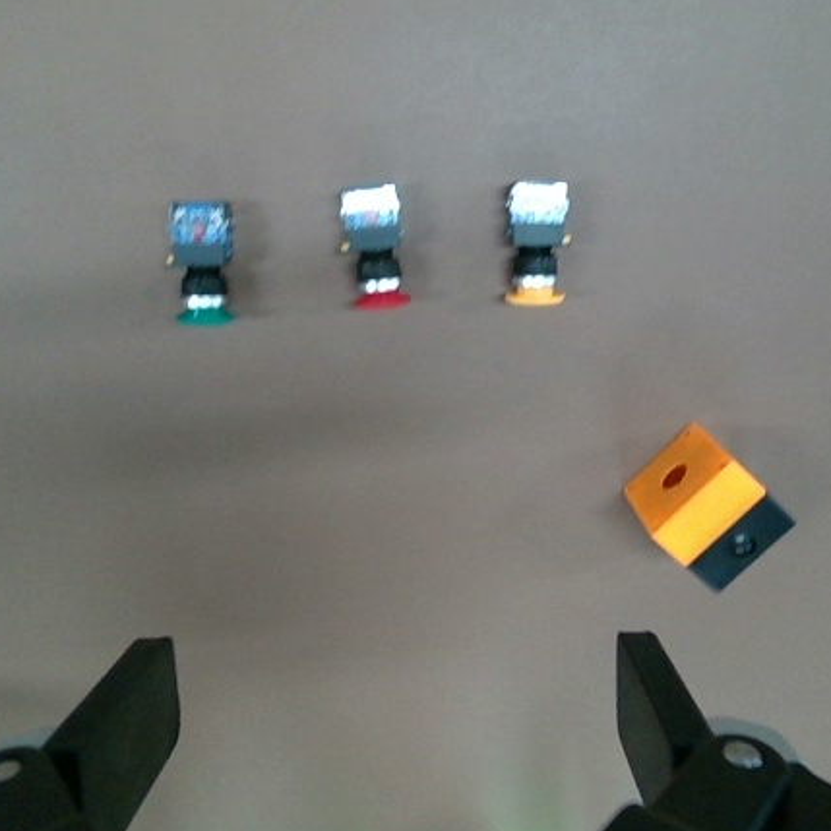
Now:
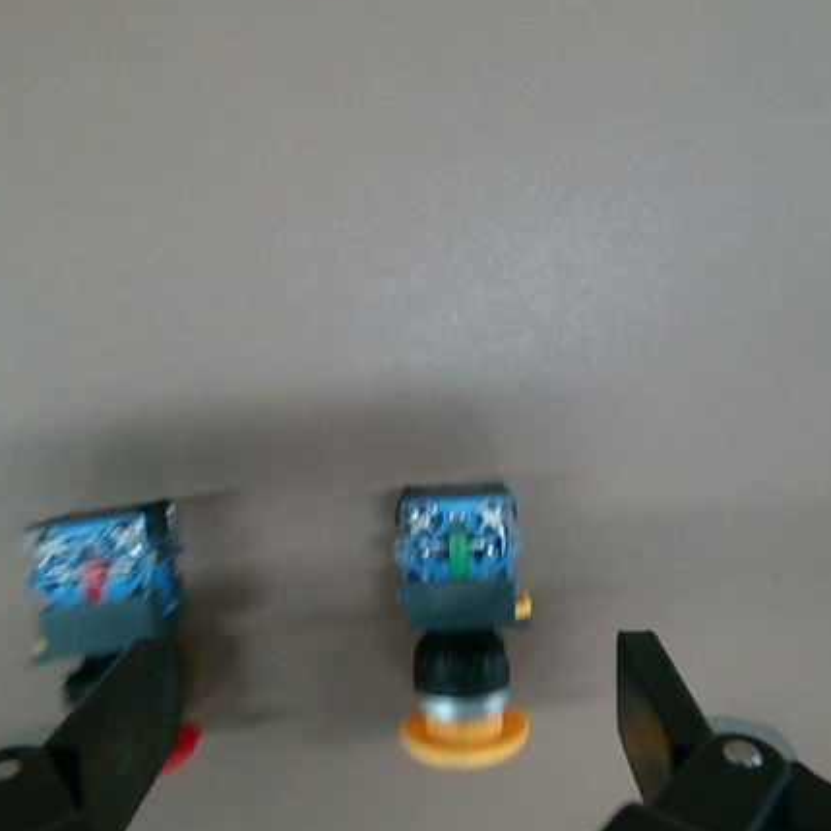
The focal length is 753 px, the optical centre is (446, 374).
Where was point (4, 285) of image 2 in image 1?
[316, 68]
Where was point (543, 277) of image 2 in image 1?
[587, 76]
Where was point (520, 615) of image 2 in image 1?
[565, 242]
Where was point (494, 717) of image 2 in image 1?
[549, 287]
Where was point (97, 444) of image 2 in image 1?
[361, 153]
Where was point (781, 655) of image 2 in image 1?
[688, 278]
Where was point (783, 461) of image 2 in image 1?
[699, 179]
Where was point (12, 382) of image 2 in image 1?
[319, 119]
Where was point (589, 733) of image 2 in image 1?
[591, 310]
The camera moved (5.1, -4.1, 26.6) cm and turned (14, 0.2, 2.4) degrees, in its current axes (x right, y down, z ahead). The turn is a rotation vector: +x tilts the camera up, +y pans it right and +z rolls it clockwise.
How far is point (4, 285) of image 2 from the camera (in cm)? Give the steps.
Same point in image 1: (316, 68)
Lens distortion: small
Without the rotation = (316, 68) rotated by (-14, -0.2, -2.4) degrees = (313, 272)
Disparity in x = 313 - 4 = 309 px
Pixels from centre = 313 - 446 = -133 px
Depth = (focal length · move right - pixels from centre · move ahead) / disparity = (753 · 5.1 - (-133) · 26.6) / 309 = (3840.3 - (-3537.8)) / 309 = 7378.1 / 309 = 23.9 cm
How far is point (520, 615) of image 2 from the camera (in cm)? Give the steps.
Same point in image 1: (565, 242)
Lens distortion: small
Without the rotation = (565, 242) rotated by (-14, -0.2, -2.4) degrees = (559, 423)
Disparity in y = 423 - 615 = -192 px
Pixels from centre = 423 - 374 = 49 px
Depth = (focal length · move down - pixels from centre · move ahead) / disparity = (753 · (-4.1) - 49 · 26.6) / (-192) = (-3087.3 - 1303.4) / (-192) = -4390.7 / (-192) = 22.9 cm
